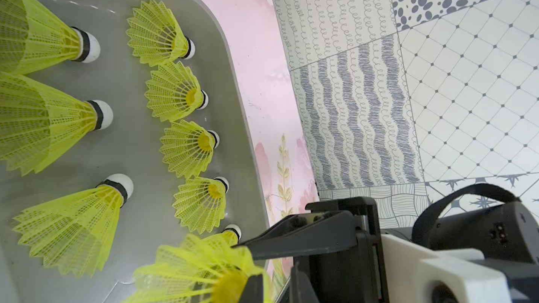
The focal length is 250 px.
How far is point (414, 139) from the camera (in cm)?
63.3
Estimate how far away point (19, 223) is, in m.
0.185
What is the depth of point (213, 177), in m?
0.362
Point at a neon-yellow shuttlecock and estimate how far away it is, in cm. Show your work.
Pixel: (35, 121)
Opposite edges: (22, 174), (50, 87)
Span in pixels = √((50 - 22)² + (174 - 87)²) = 91 px
Physical span ≈ 6.4 cm
Distance from the camera = focal length · physical span / span in pixels = 250 · 6.4 / 91 = 17.6 cm
